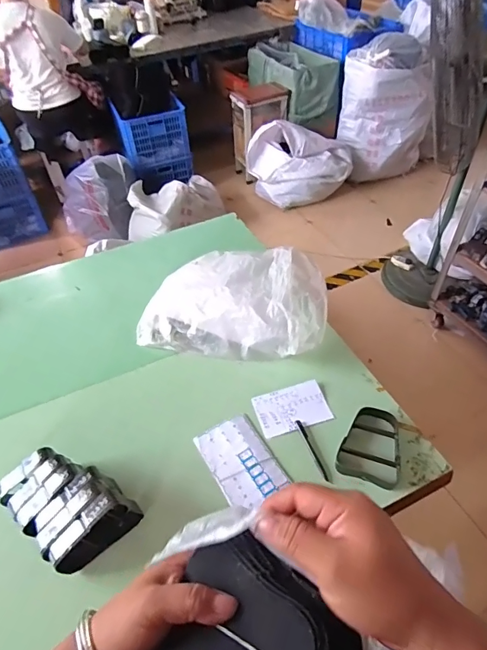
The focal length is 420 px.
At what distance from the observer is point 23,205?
8.436 feet

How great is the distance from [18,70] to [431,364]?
2565 mm

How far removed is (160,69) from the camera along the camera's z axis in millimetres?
2445

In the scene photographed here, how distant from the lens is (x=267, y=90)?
8.543ft

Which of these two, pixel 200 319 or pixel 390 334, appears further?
pixel 390 334

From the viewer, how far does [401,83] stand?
7.881 ft

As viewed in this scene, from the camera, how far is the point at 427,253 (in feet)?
7.111

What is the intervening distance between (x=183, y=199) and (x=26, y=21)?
43.93 inches

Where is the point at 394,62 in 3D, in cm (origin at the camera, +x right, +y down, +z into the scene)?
(84.0, -146.2, 232.2)

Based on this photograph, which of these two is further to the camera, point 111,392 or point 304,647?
point 111,392

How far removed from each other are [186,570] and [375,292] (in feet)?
6.482

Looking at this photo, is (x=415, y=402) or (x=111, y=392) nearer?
(x=111, y=392)

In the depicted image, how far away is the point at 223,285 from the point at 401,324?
4.212 feet

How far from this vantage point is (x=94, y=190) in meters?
2.421

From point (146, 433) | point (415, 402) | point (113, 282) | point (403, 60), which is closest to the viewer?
point (146, 433)

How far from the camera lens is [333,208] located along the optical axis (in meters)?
2.733

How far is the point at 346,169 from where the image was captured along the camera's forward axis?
262.9cm

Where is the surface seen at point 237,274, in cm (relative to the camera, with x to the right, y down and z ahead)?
(-1.5, -12.3, 102.6)

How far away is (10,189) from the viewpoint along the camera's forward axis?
2452 mm

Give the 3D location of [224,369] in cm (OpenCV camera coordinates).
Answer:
(-4.5, 10.8, 100.3)

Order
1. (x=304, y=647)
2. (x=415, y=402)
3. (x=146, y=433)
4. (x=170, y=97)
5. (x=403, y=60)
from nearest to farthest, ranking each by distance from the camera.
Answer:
(x=304, y=647)
(x=146, y=433)
(x=415, y=402)
(x=403, y=60)
(x=170, y=97)

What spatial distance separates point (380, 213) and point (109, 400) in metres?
2.234

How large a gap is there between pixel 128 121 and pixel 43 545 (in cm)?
239.0
